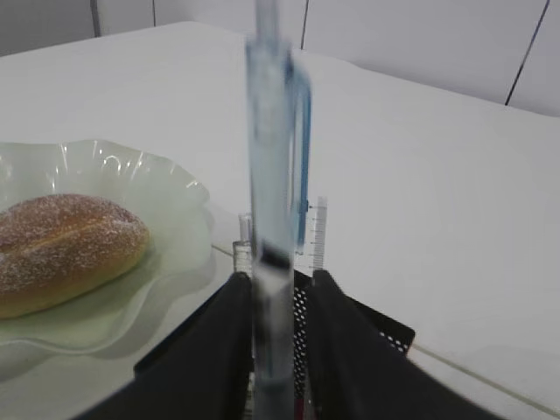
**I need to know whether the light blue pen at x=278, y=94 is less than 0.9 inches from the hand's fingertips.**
No.

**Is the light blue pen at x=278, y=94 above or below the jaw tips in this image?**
Above.

